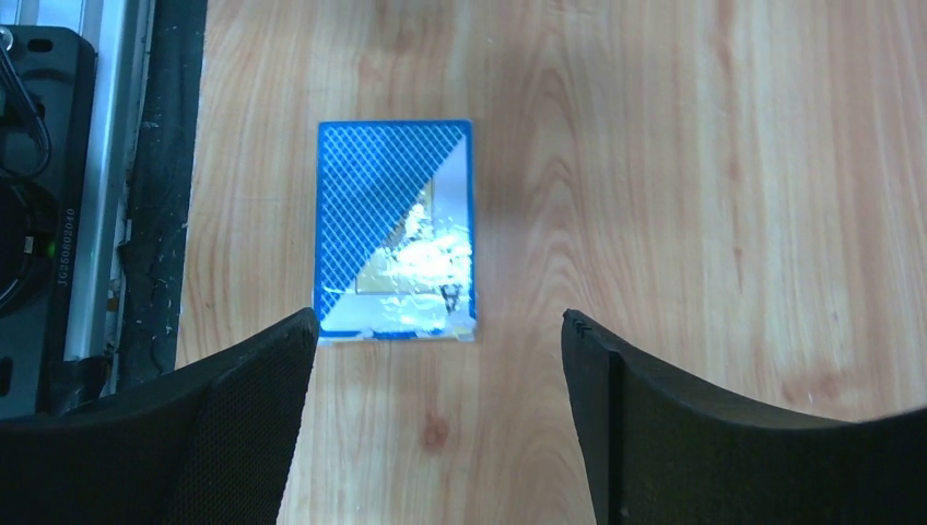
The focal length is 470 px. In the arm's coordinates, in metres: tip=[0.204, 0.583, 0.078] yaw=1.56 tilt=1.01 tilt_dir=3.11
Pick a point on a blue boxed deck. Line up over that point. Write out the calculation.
Blue boxed deck: pixel (394, 292)
Going straight down, the gripper lands at: (441, 323)
Gap right in the picture ≈ -0.019 m
Gap up in the picture ≈ 0.012 m
Picture right, in the arm's axes = (cos(yaw), sin(yaw)) = (cos(1.56), sin(1.56)) = (0.011, 1.000)
Picture up, in the arm's axes = (-sin(yaw), cos(yaw)) = (-1.000, 0.011)
Move = gap right × picture right + gap up × picture up = -0.019 × (0.011, 1.000) + 0.012 × (-1.000, 0.011) = (-0.012, -0.019) m
New position = tip + move = (0.204, 0.583) + (-0.012, -0.019) = (0.192, 0.564) m
Distance to move = √((-0.012)² + (-0.019)²) = 0.022 m
Lined up before the move (within 0.02 m)? 0.022 ≥ 0.02, so no
